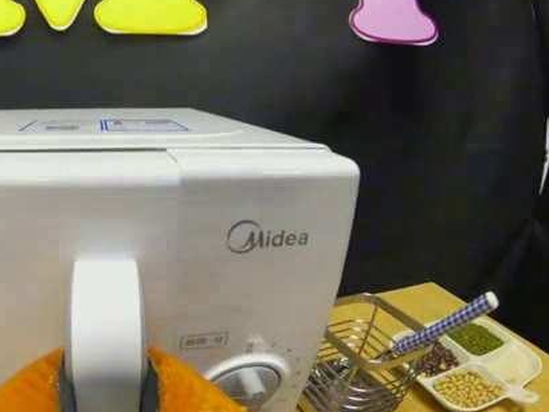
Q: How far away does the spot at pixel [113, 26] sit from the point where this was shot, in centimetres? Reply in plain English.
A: Around 45.5 centimeters.
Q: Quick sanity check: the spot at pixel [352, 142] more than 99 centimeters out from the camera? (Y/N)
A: N
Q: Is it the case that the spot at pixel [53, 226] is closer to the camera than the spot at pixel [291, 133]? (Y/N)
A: Y
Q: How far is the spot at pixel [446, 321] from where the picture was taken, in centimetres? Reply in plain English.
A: The spot at pixel [446, 321] sits about 27.1 centimeters away.
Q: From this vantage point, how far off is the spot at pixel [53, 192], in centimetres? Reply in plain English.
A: Estimated at 11.8 centimeters.
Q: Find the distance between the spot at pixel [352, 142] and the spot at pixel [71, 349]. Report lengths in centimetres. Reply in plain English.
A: Roughly 53.6 centimeters in a straight line.
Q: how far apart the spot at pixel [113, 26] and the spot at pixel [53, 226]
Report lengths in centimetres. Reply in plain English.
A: Looks like 43.9 centimeters.
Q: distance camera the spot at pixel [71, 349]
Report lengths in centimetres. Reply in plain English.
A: I'd say 10.4 centimeters.
